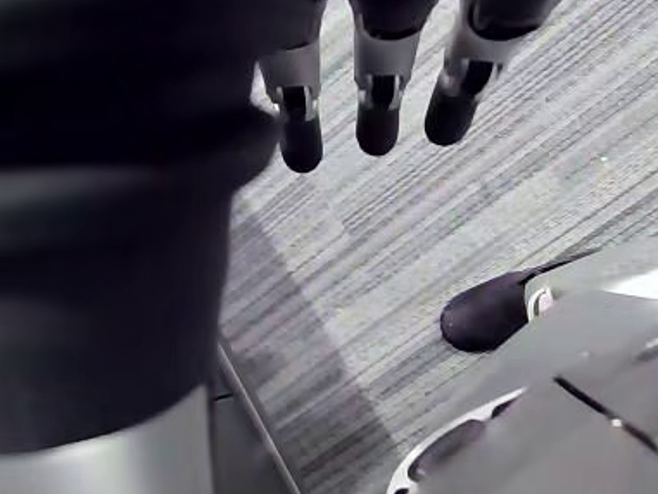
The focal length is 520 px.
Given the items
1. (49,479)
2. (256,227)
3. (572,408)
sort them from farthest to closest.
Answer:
1. (256,227)
2. (572,408)
3. (49,479)

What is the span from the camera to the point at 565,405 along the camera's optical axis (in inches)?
5.76

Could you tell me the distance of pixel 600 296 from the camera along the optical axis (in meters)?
0.274

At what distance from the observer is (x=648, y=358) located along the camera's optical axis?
0.142 meters

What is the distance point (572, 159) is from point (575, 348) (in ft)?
1.311

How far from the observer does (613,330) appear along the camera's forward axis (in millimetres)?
236

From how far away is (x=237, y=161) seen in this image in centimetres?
5.5

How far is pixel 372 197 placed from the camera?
0.649m

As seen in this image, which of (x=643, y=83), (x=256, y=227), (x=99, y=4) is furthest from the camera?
(x=256, y=227)

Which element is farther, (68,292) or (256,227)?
(256,227)

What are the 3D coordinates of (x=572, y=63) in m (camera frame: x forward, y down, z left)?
(0.598, -0.204, -0.269)

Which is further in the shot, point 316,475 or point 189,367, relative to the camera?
point 316,475

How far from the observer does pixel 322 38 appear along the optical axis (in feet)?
2.279

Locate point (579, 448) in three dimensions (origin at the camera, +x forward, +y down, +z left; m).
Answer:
(0.125, 0.047, -0.059)

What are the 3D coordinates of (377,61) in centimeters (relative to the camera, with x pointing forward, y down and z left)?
(14.2, -5.0, -1.3)

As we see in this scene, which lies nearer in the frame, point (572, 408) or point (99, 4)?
point (99, 4)

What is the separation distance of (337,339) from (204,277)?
1.918 ft

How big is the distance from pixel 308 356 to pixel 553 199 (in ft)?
1.095

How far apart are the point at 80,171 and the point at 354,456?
60.9 cm

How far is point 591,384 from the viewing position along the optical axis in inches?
5.87

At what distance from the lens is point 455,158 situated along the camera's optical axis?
62.5cm

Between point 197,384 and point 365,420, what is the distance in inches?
22.40
